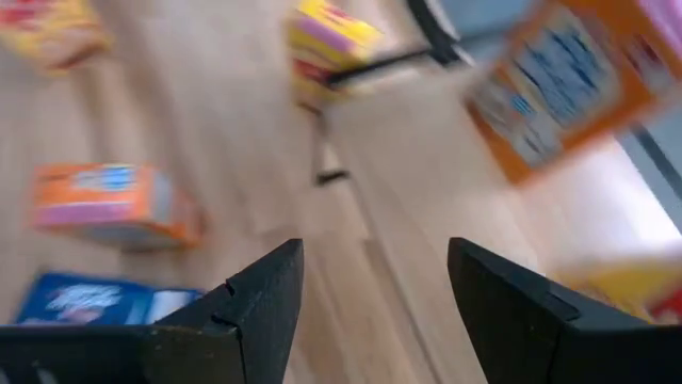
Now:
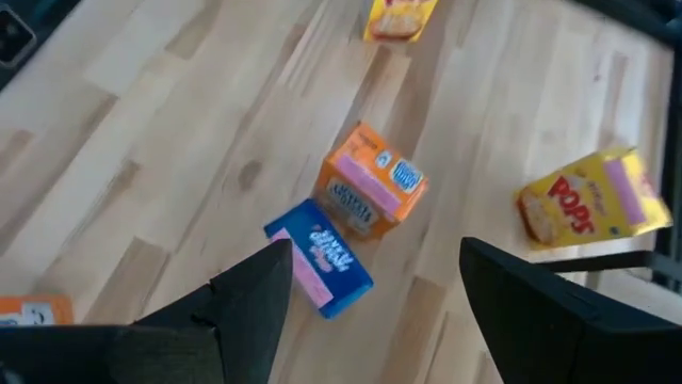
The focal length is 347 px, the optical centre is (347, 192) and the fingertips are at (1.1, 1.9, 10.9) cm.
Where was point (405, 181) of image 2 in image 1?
[117, 182]
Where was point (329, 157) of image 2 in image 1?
[31, 219]
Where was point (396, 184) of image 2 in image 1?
[108, 190]
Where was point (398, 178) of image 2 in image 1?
[106, 185]
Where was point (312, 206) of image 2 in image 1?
[47, 274]
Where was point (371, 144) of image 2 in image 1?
[52, 178]
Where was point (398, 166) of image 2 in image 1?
[100, 175]
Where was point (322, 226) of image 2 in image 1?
[63, 287]
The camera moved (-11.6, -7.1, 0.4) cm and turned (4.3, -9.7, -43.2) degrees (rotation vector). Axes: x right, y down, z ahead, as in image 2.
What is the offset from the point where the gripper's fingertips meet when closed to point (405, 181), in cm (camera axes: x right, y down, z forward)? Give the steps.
Match in image 1: (117, 182)
Lens distortion: small
Corrected for the turn = (117, 182) rotated by (-4.3, 9.7, 43.2) degrees = (244, 85)
Parallax in x = 244 - 405 = -161 px
Pixels from centre = 244 - 347 = -103 px
Depth = (focal length · move right - pixels from centre · move ahead) / parallax = (347 · (-11.6) - (-103) · 0.4) / (-161) = (-4025.2 - (-41.2)) / (-161) = -3984 / (-161) = 24.7 cm
Right of the camera = (x - centre x) · depth / focal length = (405 - 347) · 24.7 / 347 = 4.1 cm
Down from the camera = (y - centre y) · depth / focal length = (181 - 192) · 24.7 / 347 = -0.8 cm
From the fingertips = (right, down, depth) - fingertips = (4.1, -0.8, 24.7) - (1.1, 1.9, 10.9) = (3.0, -2.7, 13.8) cm
Between the fingers? no
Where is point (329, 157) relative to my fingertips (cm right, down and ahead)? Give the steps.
Match in image 1: (31, 219)
Lens distortion: small
Corrected for the turn = (31, 219) rotated by (-4.3, 9.7, 43.2) degrees = (172, 62)
Parallax in x = 172 - 329 = -157 px
Pixels from centre = 172 - 347 = -175 px
Depth = (focal length · move right - pixels from centre · move ahead) / parallax = (347 · (-11.6) - (-175) · 0.4) / (-157) = (-4025.2 - (-70)) / (-157) = -3955.2 / (-157) = 25.2 cm
Right of the camera = (x - centre x) · depth / focal length = (329 - 347) · 25.2 / 347 = -1.3 cm
Down from the camera = (y - centre y) · depth / focal length = (157 - 192) · 25.2 / 347 = -2.5 cm
From the fingertips = (right, down, depth) - fingertips = (-1.3, -2.5, 25.2) - (1.1, 1.9, 10.9) = (-2.4, -4.4, 14.3) cm
Between the fingers? no
